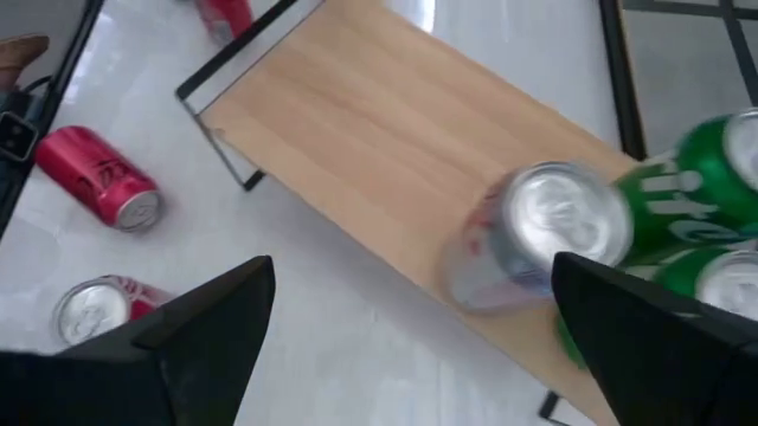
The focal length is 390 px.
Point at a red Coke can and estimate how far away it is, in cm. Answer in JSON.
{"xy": [77, 159], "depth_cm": 38.1}
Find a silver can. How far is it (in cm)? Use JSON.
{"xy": [551, 211], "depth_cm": 16.7}
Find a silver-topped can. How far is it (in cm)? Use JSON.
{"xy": [109, 301], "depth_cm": 28.6}
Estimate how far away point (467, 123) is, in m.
0.327
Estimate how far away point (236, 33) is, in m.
0.486
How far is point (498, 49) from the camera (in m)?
0.545
